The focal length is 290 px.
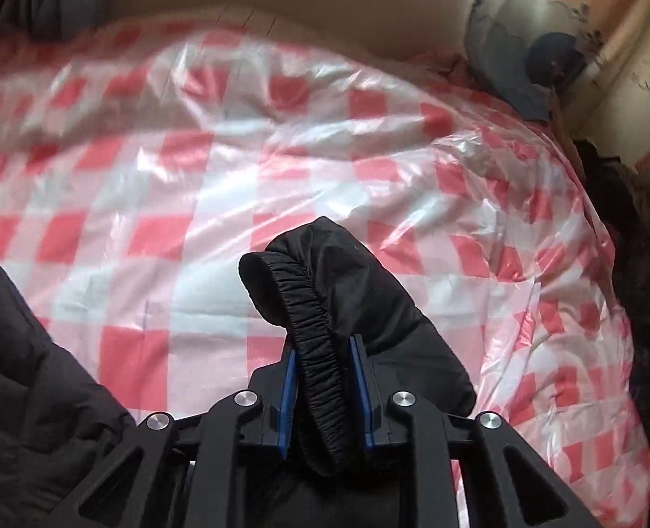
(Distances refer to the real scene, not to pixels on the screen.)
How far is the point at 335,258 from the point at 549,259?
1.268 ft

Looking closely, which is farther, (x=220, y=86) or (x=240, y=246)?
(x=220, y=86)

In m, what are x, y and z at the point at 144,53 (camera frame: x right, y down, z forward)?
(-0.275, -0.330, 0.292)

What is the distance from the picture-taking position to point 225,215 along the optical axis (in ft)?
0.771

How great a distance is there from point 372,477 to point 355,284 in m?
0.094

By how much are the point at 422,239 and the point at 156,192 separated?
0.861 ft

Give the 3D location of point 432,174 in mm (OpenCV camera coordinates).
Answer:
(135, -112, 333)

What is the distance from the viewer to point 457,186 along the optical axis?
0.337 metres

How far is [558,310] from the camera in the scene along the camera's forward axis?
0.302 meters

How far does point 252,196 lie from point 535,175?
0.457 metres

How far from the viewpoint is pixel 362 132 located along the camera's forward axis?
0.338 m

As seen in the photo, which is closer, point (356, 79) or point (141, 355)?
point (141, 355)

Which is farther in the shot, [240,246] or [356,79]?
[356,79]

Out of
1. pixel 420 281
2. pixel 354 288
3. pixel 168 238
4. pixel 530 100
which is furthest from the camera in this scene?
pixel 530 100

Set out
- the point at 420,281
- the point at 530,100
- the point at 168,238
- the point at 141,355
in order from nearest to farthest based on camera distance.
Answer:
1. the point at 141,355
2. the point at 168,238
3. the point at 420,281
4. the point at 530,100

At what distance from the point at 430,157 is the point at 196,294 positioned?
1.051 feet

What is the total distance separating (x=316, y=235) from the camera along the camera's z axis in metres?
0.138

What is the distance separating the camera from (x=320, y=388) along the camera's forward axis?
0.102 meters

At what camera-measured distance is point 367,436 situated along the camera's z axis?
6.6 cm

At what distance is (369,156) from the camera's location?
326 mm

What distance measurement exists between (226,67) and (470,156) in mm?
365

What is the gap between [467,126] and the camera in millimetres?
389

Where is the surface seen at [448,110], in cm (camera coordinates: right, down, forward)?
(20.1, -24.9, 39.3)
